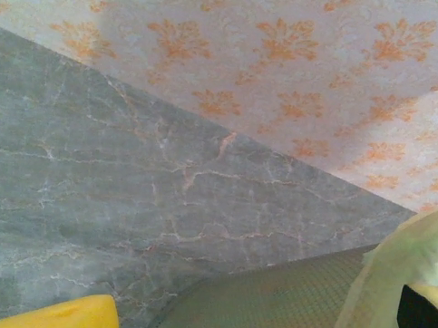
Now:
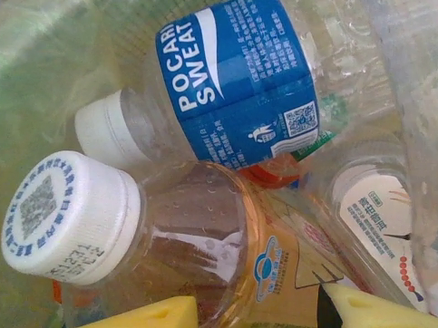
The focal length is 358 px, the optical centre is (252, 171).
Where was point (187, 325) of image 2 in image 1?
on the gripper
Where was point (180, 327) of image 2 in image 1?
on the gripper
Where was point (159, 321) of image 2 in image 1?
on the gripper
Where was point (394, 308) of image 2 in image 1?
on the gripper
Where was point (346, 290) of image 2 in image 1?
on the gripper
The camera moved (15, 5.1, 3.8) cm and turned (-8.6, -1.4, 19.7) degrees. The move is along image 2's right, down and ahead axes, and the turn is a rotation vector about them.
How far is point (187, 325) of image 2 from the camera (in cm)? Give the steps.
In image 1: it moves with the camera, so can't triangulate
Depth by eye ≈ 8.2 cm
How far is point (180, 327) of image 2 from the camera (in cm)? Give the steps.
In image 1: it moves with the camera, so can't triangulate
Depth by eye ≈ 7.6 cm
